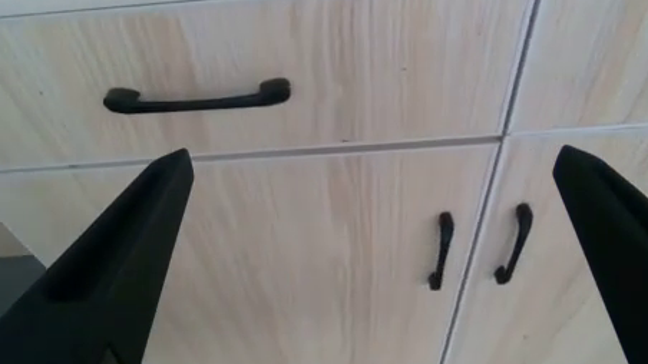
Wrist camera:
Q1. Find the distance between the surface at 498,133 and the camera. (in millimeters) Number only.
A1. 374

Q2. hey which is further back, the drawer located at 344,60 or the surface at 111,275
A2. drawer located at 344,60

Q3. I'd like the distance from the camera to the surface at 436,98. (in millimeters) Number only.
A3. 342

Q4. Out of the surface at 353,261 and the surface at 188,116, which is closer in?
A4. surface at 188,116

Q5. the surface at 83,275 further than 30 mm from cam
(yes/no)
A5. Yes

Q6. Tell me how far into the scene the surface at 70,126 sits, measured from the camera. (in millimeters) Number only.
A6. 358

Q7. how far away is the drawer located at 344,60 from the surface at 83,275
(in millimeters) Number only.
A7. 256

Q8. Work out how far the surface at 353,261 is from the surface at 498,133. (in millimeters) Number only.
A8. 233

